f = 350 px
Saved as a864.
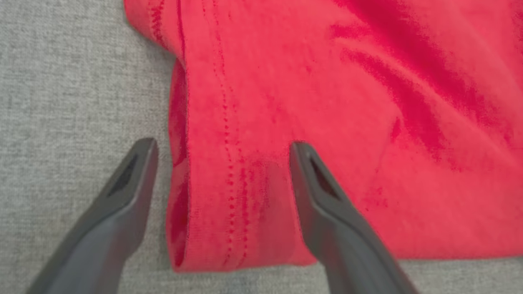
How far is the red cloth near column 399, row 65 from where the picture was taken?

0.168 meters

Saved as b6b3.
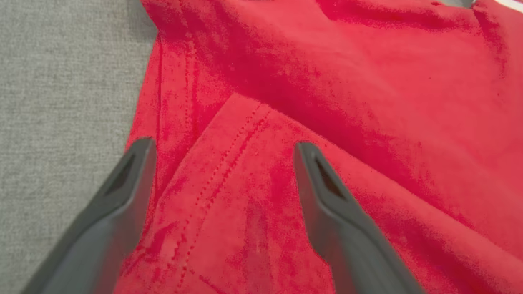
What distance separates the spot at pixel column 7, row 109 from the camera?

0.122 meters

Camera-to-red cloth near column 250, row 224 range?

0.132 meters

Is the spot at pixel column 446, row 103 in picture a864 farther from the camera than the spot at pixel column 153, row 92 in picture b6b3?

yes

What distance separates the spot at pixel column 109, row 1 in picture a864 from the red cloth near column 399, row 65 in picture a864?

0.129 meters

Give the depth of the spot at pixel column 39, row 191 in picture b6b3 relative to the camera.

0.113 meters

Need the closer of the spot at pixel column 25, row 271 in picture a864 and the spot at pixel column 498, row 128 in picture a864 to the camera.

the spot at pixel column 25, row 271 in picture a864

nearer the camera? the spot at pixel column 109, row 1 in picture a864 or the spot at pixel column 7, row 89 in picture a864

the spot at pixel column 7, row 89 in picture a864

